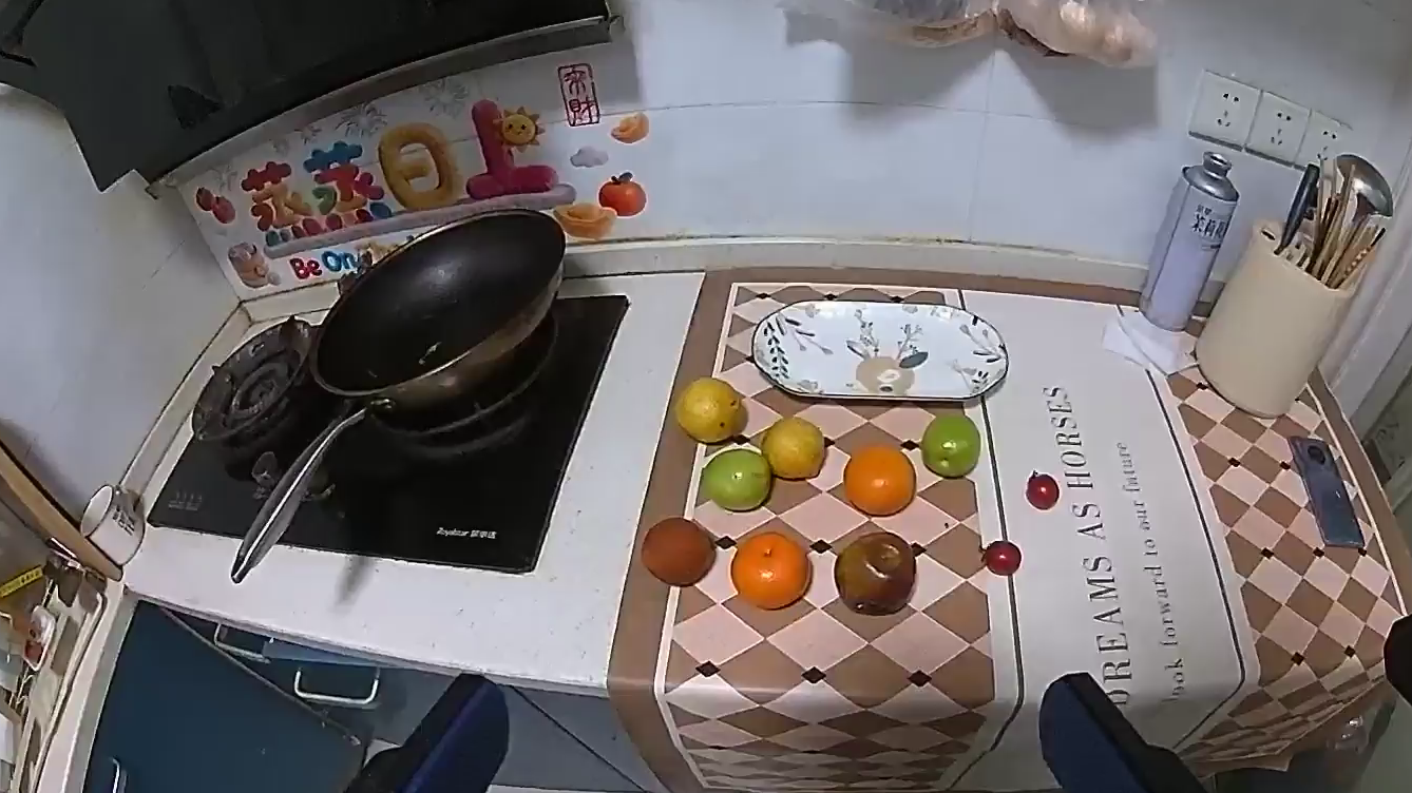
- What is the longest dimension of the oval patterned plate? Measure in inches. A rough figure will do. Number only.
= 11
- How far off is the spray can from whoever took this picture? Measure in inches. A rough figure will do. Number only.
= 23
- Does the brown fruit at (675, 550) measure less than 1 inch from side to side?
= No
- From where the camera stands, is the wok or the utensil holder at (1274, 322) closer?
= utensil holder
- Determine whether the oval patterned plate or the brown fruit at (675, 550) is closer to the camera.
= brown fruit
